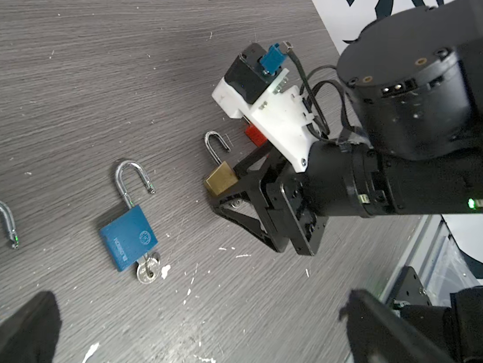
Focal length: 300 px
Q: When packing items in order from the camera's right side to its left side, would the gripper be packed after the blue padlock at <128, 235>?
A: no
Q: Of the blue padlock at <128, 235> and the brass padlock at <217, 183>, how many sit further left in the photo than the brass padlock at <217, 183>: one or none?
A: one
